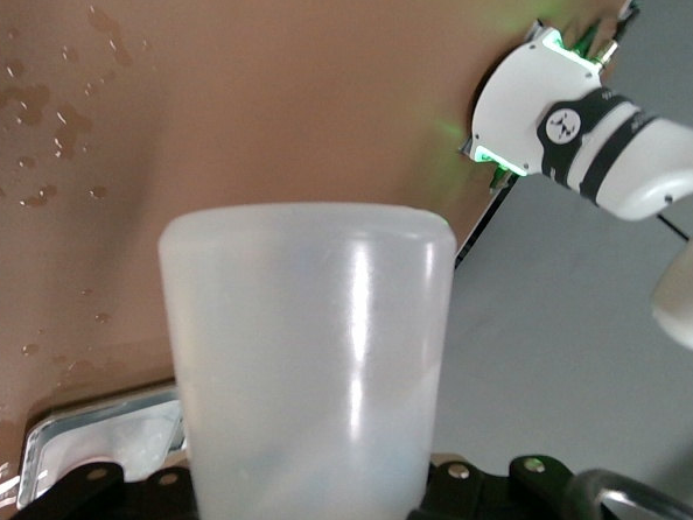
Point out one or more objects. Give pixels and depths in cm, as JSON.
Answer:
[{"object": "translucent bottle", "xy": [309, 378], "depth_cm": 10.4}]

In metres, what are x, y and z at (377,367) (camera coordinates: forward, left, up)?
(0.110, -0.008, -0.026)

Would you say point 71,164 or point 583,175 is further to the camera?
point 583,175

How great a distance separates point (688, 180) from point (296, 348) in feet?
1.60

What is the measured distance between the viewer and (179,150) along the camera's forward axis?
36.9cm

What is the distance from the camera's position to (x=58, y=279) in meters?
0.38

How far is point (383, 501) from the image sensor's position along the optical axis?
9.7cm

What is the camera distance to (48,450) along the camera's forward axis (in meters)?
0.44

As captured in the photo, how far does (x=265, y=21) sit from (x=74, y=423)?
0.42 meters

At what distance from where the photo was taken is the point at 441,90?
52.4 cm

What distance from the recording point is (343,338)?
0.344 ft

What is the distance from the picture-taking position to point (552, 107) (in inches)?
20.31

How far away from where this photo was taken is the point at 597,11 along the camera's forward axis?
624 millimetres

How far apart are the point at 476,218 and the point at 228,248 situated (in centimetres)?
76.0

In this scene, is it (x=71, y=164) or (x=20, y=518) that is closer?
(x=20, y=518)

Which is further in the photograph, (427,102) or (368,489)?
(427,102)

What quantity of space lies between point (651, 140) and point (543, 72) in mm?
151

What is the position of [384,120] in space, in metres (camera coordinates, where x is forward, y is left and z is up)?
(0.497, -0.042, 0.154)
